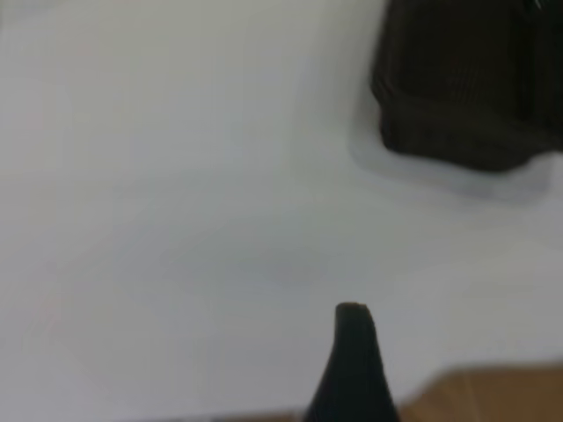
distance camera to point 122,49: 61 cm
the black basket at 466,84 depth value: 58 cm
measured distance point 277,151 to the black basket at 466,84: 22 cm
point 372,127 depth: 57 cm
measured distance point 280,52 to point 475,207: 28 cm
